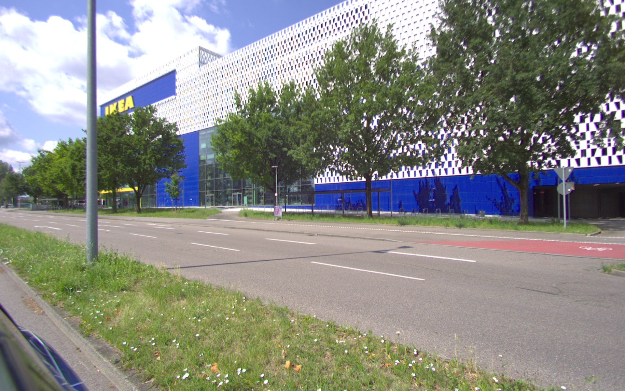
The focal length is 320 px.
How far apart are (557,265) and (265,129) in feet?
85.1

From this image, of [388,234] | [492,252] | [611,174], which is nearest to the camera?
[492,252]

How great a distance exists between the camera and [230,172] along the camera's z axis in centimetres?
3760

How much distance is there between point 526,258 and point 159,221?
30.4 meters

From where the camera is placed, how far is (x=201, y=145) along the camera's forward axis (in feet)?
215

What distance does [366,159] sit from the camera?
25.3 meters

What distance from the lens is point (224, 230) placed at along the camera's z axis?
69.3ft

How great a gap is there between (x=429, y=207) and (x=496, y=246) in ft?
84.9

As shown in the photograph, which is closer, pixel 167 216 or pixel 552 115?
pixel 552 115

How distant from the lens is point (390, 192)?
40323 millimetres

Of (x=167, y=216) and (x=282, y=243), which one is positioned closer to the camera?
(x=282, y=243)

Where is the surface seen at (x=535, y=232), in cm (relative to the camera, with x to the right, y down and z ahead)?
(1126, 181, 1604)

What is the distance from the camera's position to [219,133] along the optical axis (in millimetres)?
32783

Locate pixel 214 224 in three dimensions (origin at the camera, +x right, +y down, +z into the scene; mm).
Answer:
(-7523, 2367, 26075)

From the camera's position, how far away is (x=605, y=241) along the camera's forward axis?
12841 millimetres

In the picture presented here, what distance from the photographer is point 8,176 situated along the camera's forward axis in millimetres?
76219

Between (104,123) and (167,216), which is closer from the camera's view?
(167,216)

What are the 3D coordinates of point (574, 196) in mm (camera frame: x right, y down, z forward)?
(29779, 278, 36213)

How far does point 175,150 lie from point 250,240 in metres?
37.6

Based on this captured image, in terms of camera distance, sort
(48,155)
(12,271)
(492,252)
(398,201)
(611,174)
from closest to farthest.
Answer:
1. (12,271)
2. (492,252)
3. (611,174)
4. (398,201)
5. (48,155)

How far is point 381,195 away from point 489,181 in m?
12.1

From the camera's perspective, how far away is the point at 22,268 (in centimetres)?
659

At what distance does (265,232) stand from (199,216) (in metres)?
17.9
